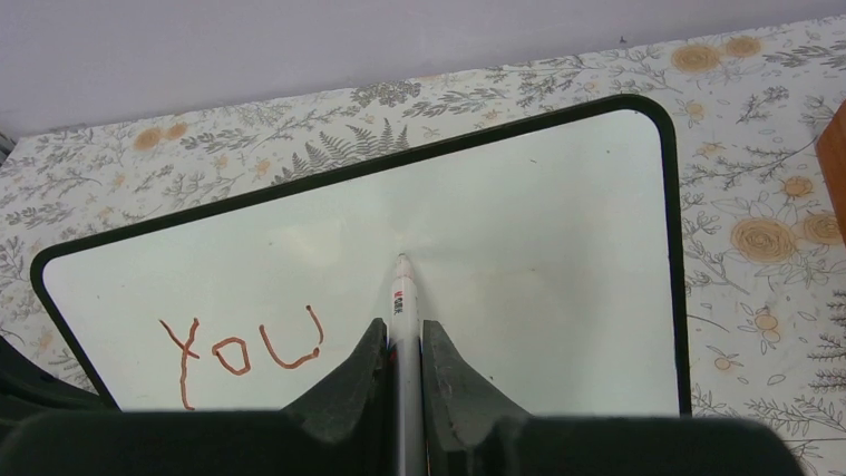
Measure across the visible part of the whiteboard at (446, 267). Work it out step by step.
True size ~ 29.9 cm
Opposite edges: (38, 292), (678, 254)
Size in pixels = sqrt((678 - 38)**2 + (292 - 254)**2) = 641 px
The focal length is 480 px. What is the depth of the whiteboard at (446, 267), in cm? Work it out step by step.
Distance from the camera = focal length * true size / size in pixels = 480 * 29.9 / 641 = 22.4 cm
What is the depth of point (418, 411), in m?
0.102
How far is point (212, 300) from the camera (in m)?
0.233
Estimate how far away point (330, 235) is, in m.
0.219
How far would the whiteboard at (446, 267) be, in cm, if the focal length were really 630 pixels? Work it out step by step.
Distance from the camera = focal length * true size / size in pixels = 630 * 29.9 / 641 = 29.4 cm
